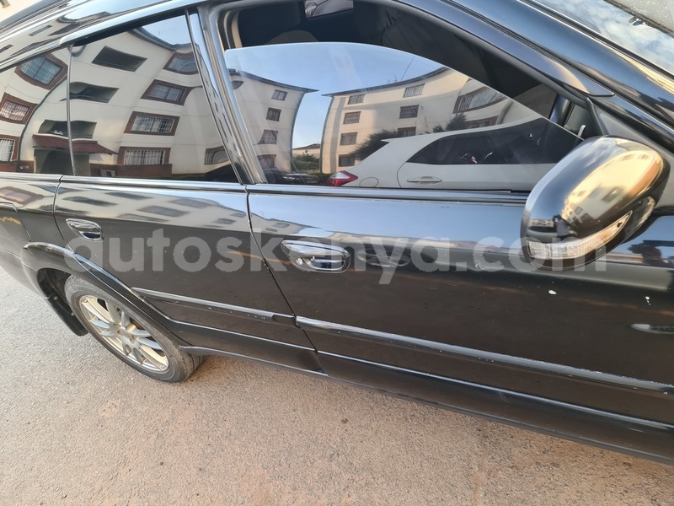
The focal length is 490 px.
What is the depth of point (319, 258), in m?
1.115
